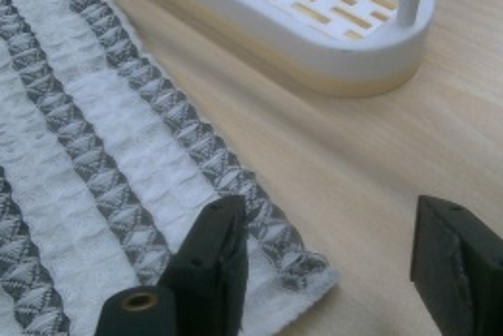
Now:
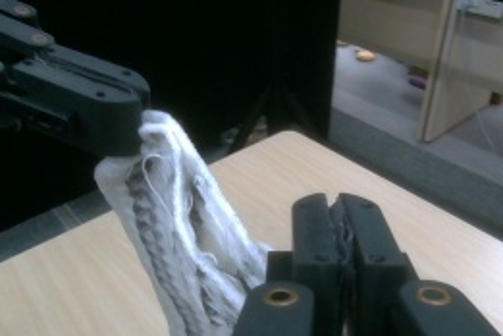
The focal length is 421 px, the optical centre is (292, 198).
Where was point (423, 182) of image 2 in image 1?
out of view
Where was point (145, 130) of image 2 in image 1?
moved
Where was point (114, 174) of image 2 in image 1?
moved
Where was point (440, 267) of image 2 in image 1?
out of view
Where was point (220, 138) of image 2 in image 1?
out of view
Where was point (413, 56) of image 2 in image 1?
out of view
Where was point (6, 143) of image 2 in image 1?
out of view
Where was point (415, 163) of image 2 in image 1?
out of view
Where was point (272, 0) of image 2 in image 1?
out of view
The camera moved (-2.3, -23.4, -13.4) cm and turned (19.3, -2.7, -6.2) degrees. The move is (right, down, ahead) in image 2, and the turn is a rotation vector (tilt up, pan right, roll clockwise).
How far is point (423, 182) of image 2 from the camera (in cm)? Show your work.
Match in image 1: out of view, so can't triangulate
Depth ≈ 170.1 cm
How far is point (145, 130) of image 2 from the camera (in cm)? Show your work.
Match in image 1: it moved, so can't triangulate
Depth ≈ 14.5 cm
